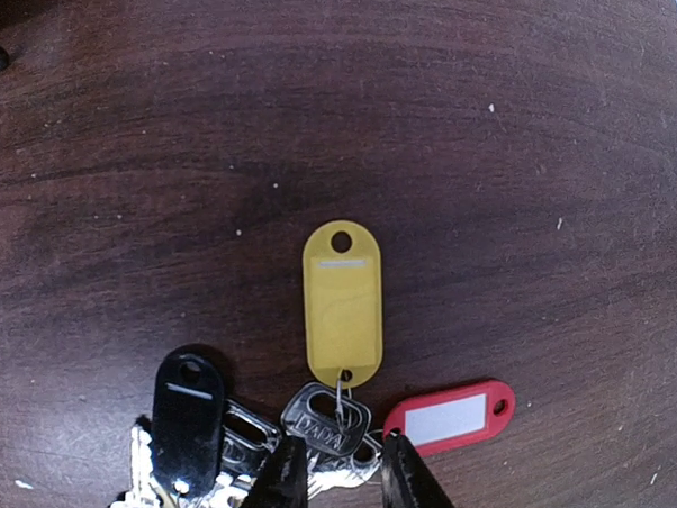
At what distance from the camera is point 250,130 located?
10.5 centimetres

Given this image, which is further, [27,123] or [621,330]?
[621,330]

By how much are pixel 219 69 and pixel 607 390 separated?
0.630ft

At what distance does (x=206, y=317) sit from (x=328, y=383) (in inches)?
1.59

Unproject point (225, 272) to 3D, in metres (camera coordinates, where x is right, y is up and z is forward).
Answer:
(-0.032, -0.005, 0.105)

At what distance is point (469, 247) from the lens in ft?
0.379

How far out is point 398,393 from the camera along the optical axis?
0.372ft

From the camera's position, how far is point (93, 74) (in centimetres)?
9.6

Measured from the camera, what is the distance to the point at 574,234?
0.122 metres

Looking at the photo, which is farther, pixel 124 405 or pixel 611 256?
pixel 611 256

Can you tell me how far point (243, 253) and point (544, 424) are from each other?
0.127 metres

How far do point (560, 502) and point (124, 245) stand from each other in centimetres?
20.3

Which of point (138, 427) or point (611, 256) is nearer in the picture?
point (138, 427)

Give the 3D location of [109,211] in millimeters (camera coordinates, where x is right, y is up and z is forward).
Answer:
(-68, 12, 99)

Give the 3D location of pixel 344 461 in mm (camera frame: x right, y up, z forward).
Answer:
(2, -65, 107)

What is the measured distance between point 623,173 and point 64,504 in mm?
258

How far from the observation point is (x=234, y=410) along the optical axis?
103 millimetres

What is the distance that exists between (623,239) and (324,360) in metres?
0.128

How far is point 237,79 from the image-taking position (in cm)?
10.3

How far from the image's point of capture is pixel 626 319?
129mm

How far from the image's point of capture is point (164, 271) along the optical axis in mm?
102
